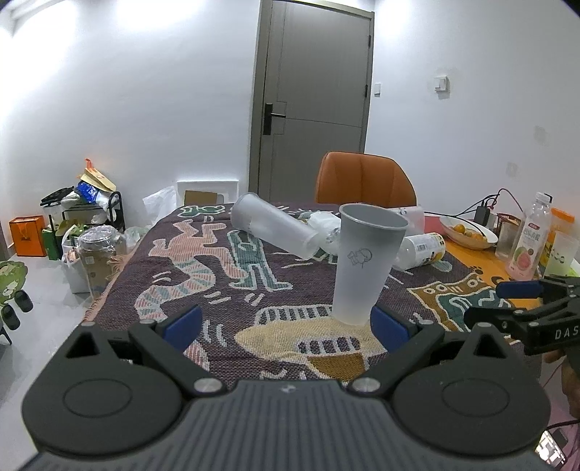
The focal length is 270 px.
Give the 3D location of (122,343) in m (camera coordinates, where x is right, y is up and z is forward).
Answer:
(-0.058, -0.036, 0.078)

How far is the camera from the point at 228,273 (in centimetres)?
42.6

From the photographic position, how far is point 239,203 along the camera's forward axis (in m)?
0.532

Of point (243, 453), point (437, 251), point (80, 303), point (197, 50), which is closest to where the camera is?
point (243, 453)

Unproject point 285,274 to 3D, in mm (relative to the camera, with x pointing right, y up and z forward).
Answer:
(-2, -53, 435)

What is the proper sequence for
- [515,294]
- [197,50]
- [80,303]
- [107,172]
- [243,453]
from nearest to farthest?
[243,453], [515,294], [80,303], [197,50], [107,172]

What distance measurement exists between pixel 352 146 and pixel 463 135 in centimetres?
102.4

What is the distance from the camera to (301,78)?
164.4 centimetres

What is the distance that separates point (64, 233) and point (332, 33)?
2451mm

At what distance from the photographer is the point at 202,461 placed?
35 mm

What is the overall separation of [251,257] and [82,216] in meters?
1.777

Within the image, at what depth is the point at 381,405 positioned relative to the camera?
0.051m

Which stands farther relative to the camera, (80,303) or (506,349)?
(80,303)

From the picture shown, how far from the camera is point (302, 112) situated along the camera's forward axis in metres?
1.751

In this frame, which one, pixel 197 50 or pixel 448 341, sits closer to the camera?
pixel 448 341

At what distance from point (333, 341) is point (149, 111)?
1.871m

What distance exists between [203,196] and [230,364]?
171.8 centimetres

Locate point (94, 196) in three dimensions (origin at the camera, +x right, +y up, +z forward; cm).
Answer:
(-129.0, 30.7, 145.8)

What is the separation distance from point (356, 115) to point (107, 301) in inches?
78.08

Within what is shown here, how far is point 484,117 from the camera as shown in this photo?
0.827 metres

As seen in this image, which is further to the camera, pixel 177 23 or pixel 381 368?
pixel 177 23

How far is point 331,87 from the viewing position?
1702mm

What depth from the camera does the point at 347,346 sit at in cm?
30.0
